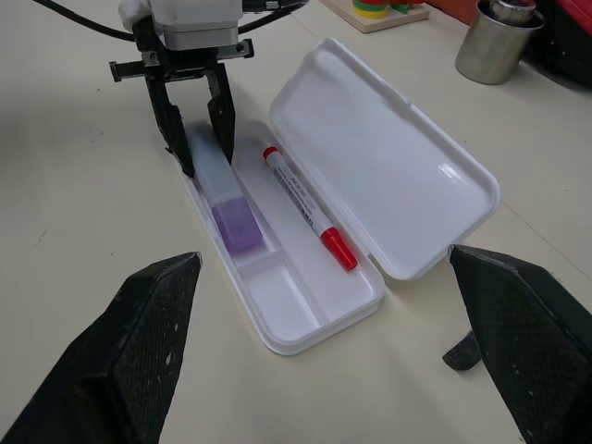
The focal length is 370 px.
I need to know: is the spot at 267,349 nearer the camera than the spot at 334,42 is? yes
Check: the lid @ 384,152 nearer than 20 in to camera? yes
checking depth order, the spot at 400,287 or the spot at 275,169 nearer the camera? the spot at 400,287
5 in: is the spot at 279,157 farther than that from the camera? yes
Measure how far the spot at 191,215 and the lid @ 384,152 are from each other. 5.9 in
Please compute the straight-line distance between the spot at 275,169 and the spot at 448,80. 11.1 in
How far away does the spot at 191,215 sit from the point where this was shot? 10.9 in
